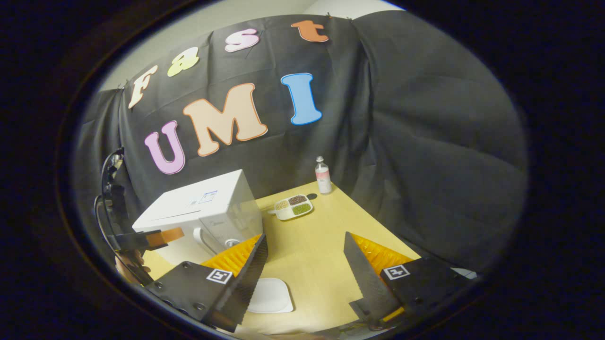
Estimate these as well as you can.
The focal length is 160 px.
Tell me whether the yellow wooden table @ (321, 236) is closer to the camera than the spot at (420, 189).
yes
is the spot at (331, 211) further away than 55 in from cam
no
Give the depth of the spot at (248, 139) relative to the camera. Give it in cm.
It's 69.1 cm away.
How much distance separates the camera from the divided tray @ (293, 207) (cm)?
About 65.7 cm from the camera.
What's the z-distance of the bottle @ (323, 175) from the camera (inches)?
About 27.3 in from the camera.
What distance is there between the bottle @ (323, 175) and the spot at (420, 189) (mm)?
The distance is about 547 mm.
